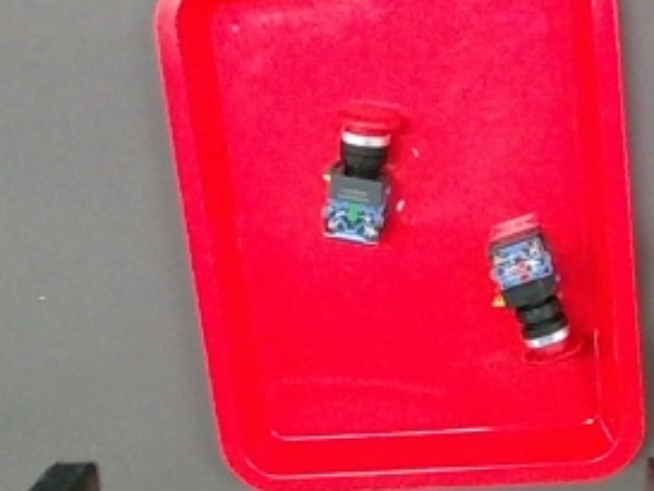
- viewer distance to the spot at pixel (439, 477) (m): 0.585
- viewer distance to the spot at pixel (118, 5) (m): 0.577
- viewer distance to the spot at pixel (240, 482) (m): 0.646
